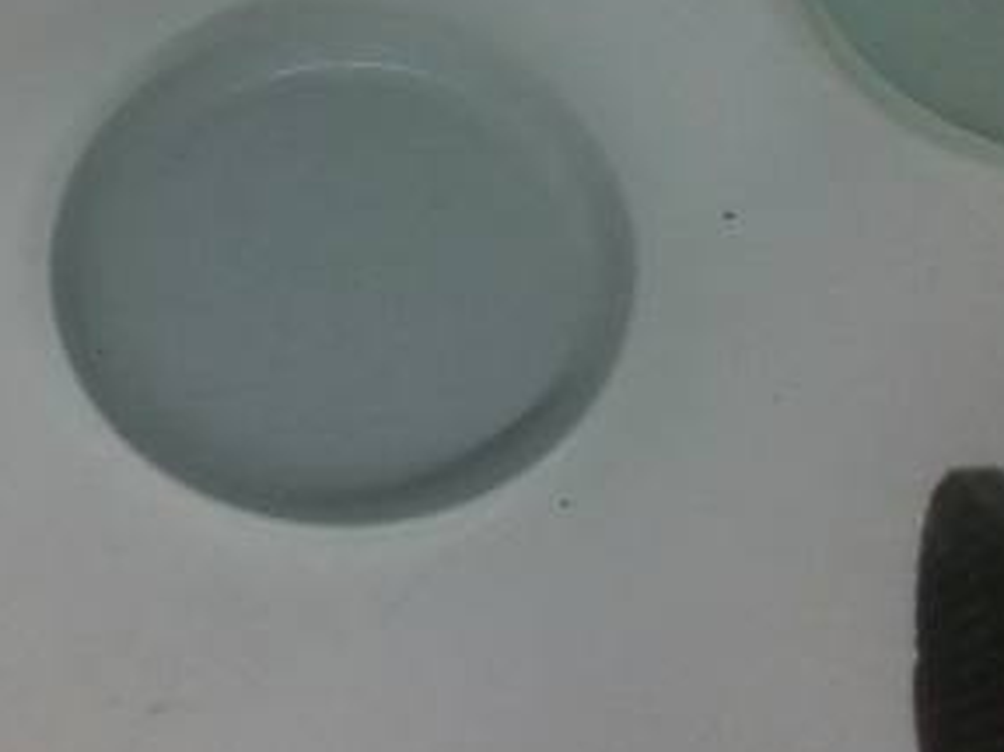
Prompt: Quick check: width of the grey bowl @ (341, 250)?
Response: 18.7 cm

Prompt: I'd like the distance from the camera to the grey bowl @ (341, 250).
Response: 52.5 cm

